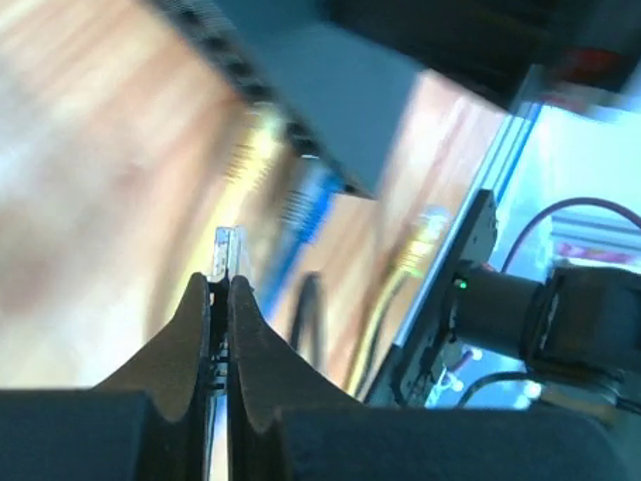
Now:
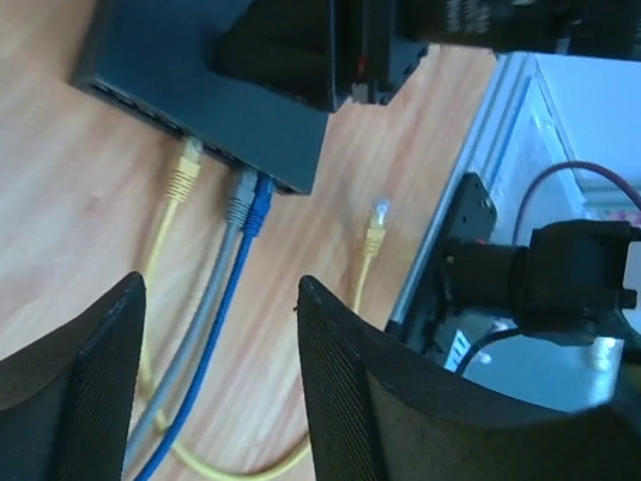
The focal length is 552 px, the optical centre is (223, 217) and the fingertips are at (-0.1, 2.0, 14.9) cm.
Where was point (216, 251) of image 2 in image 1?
[263, 256]
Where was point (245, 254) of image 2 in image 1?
[294, 263]
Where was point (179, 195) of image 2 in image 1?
[241, 179]
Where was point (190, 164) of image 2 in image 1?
[266, 141]
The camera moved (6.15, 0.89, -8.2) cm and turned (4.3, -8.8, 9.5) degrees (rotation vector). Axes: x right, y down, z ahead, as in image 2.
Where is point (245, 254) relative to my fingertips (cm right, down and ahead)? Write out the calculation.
Match in image 1: (294, 263)
Lens distortion: small
Corrected for the turn = (294, 263) rotated by (-4.3, 8.8, -9.5) degrees = (394, 287)
Shift in x = 394 − 245 = 149 px
Pixels from centre = 394 − 223 = 171 px
Depth = (focal length × move right − pixels from centre × move ahead) / shift = (552 × 6.15 − 171 × (-8.2)) / 149 = (3394.8 − (-1402.2)) / 149 = 4797 / 149 = 32.2 cm
Right of the camera = (x − centre x) × depth / focal length = (245 − 223) × 32.2 / 552 = 1.3 cm
Down from the camera = (y − centre y) × depth / focal length = (254 − 217) × 32.2 / 552 = 2.2 cm
From the fingertips = (right, down, depth) − fingertips = (1.3, 2.2, 32.2) − (-0.1, 2.0, 14.9) = (1.4, 0.2, 17.3) cm
Between the fingers? no
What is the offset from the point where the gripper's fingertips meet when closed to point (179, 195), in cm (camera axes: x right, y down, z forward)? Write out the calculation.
Match in image 1: (241, 179)
Lens distortion: small
Corrected for the turn = (241, 179) rotated by (-4.3, 8.8, -9.5) degrees = (323, 211)
Shift in x = 323 − 179 = 144 px
Pixels from centre = 323 − 223 = 100 px
Depth = (focal length × move right − pixels from centre × move ahead) / shift = (552 × 6.15 − 100 × (-8.2)) / 144 = (3394.8 − (-820)) / 144 = 4214.8 / 144 = 29.3 cm
Right of the camera = (x − centre x) × depth / focal length = (179 − 223) × 29.3 / 552 = -2.3 cm
Down from the camera = (y − centre y) × depth / focal length = (195 − 217) × 29.3 / 552 = -1.2 cm
From the fingertips = (right, down, depth) − fingertips = (-2.3, -1.2, 29.3) − (-0.1, 2.0, 14.9) = (-2.2, -3.2, 14.4) cm
Between the fingers? no
